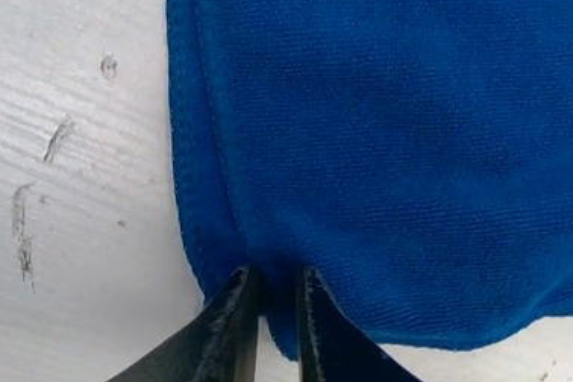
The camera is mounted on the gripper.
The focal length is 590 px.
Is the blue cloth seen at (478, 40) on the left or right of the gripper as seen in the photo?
right
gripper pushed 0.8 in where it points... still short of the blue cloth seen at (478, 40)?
Yes.
